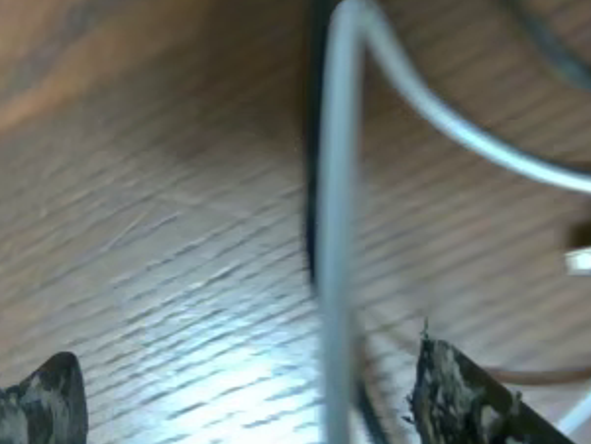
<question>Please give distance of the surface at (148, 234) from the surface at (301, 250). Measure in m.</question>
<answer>0.036 metres.</answer>
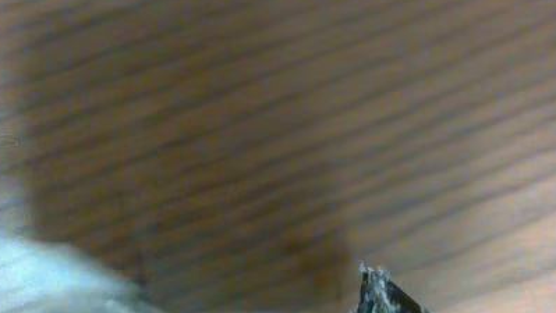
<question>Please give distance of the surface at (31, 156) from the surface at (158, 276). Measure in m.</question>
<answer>0.036 metres.</answer>
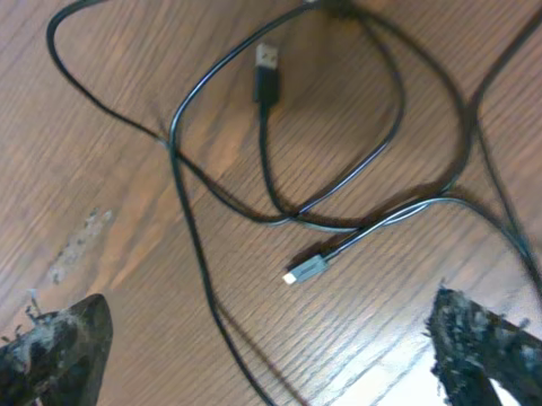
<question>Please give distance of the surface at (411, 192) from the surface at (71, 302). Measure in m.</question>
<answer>0.257 metres.</answer>
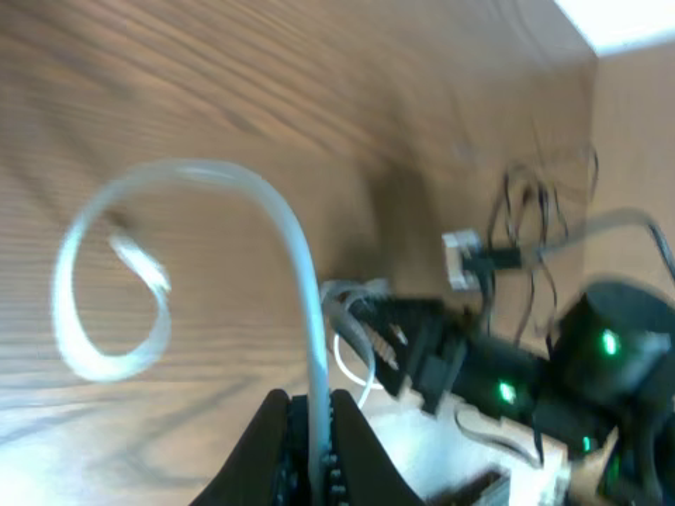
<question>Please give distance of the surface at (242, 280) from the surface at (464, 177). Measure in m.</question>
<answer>0.347 metres.</answer>
